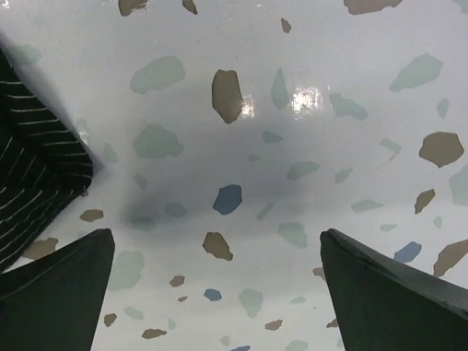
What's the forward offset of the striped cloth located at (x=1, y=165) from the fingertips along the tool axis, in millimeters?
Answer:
~13 mm.
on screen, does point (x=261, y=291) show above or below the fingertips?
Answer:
Below.
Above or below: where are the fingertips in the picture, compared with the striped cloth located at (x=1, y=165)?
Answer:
Below.
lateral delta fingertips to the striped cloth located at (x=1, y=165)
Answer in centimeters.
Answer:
8.0 cm to the left.
